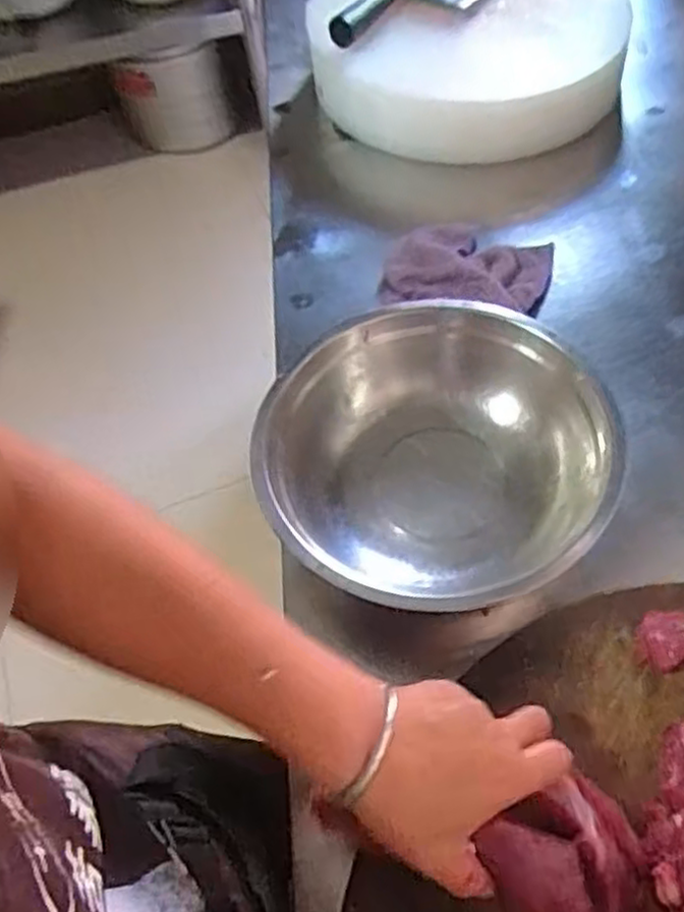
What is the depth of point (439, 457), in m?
0.515
